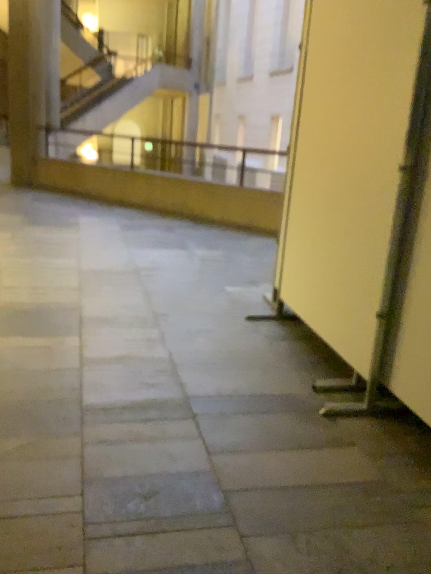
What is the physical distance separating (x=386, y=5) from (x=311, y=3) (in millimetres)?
913

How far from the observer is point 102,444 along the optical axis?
83.0 inches

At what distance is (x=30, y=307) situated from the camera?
346 centimetres

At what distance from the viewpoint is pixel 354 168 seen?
2649 millimetres

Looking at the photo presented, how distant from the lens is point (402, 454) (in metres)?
2.21

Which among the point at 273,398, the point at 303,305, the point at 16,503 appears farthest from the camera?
the point at 303,305

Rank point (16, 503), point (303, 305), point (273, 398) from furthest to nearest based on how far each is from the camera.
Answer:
point (303, 305), point (273, 398), point (16, 503)

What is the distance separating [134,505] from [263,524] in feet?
1.31

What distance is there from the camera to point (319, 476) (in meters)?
2.03

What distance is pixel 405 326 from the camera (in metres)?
2.33

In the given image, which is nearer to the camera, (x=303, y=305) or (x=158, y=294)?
(x=303, y=305)

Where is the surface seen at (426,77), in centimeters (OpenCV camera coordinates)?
(80, -79, 218)

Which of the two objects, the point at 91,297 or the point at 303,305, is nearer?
the point at 303,305

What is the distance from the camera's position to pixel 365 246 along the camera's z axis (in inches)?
99.9

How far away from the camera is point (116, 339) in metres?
3.09

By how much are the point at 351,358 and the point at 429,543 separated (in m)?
1.02

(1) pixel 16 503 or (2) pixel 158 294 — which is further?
(2) pixel 158 294

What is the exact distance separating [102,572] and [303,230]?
2200 millimetres

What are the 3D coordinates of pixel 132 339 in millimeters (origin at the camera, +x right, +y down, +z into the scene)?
(-452, 287, 3111)

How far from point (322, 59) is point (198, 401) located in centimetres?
189

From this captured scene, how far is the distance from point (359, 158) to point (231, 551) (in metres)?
1.75

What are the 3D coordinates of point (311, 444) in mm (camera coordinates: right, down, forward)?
(369, 606, 2234)

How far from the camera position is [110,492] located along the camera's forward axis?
184cm
